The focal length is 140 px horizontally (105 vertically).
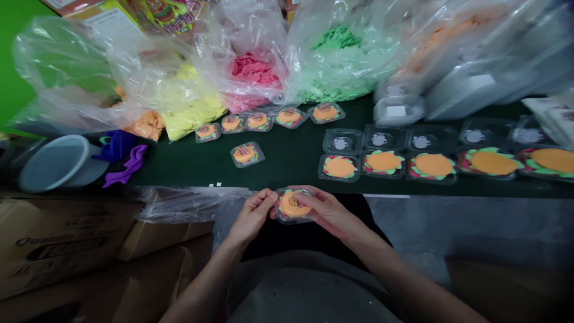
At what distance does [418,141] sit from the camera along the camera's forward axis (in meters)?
0.391

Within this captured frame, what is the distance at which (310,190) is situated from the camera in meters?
0.307

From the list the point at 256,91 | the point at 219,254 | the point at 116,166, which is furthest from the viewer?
the point at 116,166

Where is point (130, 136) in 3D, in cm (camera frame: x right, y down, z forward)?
(-58.0, -12.5, 45.4)

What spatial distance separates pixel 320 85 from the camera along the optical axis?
0.428m

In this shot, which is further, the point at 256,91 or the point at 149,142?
the point at 149,142

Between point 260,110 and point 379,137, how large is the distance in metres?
0.341

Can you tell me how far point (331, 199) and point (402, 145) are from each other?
0.818ft

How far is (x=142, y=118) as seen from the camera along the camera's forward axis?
1.464 ft

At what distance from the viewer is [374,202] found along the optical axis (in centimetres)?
103.9

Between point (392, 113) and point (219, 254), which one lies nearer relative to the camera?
point (219, 254)

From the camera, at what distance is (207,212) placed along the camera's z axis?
66.0 centimetres

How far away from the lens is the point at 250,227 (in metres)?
0.239

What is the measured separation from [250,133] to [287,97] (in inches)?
6.84

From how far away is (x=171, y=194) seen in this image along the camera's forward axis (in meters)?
0.630

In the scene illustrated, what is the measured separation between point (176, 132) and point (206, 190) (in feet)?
1.620

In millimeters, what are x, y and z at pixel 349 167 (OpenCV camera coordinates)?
(138, 17, 348)

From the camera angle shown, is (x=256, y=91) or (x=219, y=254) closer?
(x=219, y=254)

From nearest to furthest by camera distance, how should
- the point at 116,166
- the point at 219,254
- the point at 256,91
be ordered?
the point at 219,254 → the point at 256,91 → the point at 116,166

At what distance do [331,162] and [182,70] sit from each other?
707mm

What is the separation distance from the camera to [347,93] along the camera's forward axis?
43.5 cm

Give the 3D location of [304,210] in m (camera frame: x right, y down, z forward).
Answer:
(0.030, 0.118, 0.268)

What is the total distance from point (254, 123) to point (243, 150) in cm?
11.9
